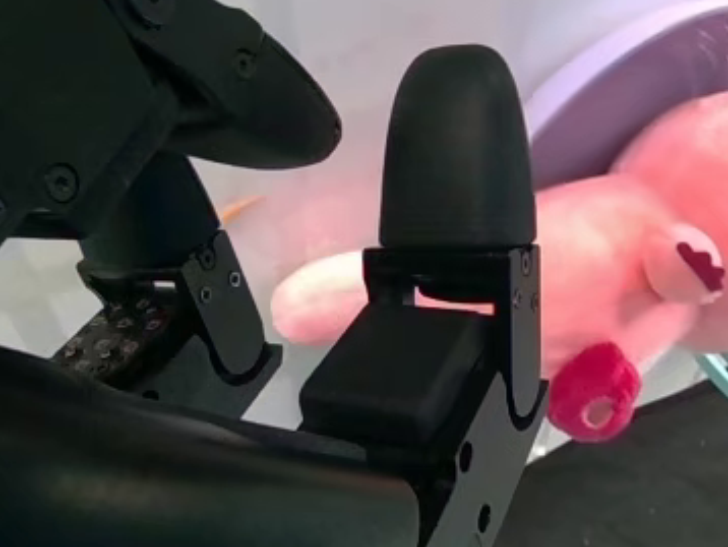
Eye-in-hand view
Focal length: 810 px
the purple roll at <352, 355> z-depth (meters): not in view
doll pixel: <700, 234>
